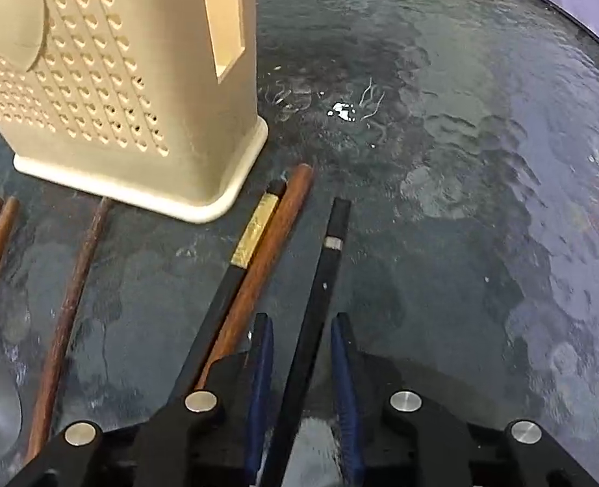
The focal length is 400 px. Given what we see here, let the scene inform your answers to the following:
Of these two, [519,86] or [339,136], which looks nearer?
[339,136]

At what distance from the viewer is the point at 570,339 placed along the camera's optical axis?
0.428ft

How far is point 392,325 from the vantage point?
0.137 m

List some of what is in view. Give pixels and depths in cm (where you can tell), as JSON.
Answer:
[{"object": "black chopstick", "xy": [313, 322], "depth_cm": 13.6}, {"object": "glass", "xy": [494, 192]}]

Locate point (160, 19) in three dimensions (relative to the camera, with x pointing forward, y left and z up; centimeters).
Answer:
(8.3, 3.5, 5.5)

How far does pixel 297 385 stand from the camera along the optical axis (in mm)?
125

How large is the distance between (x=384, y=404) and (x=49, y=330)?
5.06 inches

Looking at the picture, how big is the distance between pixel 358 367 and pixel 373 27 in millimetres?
234

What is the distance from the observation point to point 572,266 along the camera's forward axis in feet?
0.482

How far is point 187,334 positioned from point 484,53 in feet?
0.822

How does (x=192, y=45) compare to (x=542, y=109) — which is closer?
(x=192, y=45)

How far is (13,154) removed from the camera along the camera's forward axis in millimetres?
183

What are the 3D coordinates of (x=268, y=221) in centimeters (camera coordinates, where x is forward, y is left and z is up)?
(15.1, 1.2, 0.8)

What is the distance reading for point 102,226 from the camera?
6.23 inches

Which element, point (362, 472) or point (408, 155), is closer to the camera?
point (362, 472)

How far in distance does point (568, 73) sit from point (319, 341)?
0.865 ft

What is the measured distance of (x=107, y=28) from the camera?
85mm

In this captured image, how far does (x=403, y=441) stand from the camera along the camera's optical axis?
70mm
